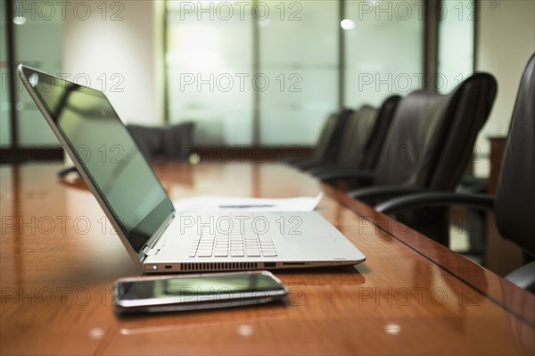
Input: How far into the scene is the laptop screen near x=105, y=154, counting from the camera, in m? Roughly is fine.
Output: 0.96 metres.
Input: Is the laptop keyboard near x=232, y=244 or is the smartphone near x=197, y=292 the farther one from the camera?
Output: The laptop keyboard.
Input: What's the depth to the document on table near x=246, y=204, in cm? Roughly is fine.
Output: 137 centimetres.
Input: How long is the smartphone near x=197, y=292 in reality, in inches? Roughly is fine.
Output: 6 inches.
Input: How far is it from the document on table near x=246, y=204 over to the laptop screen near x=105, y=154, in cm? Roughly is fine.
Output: 44 centimetres.
